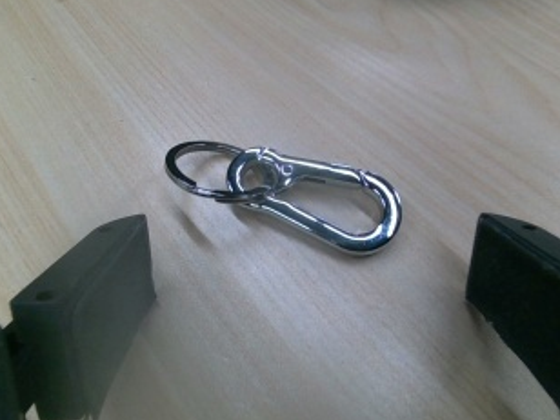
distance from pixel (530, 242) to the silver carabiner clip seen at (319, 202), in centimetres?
5.5

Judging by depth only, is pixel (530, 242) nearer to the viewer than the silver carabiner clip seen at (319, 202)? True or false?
true

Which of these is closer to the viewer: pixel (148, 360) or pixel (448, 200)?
pixel (148, 360)

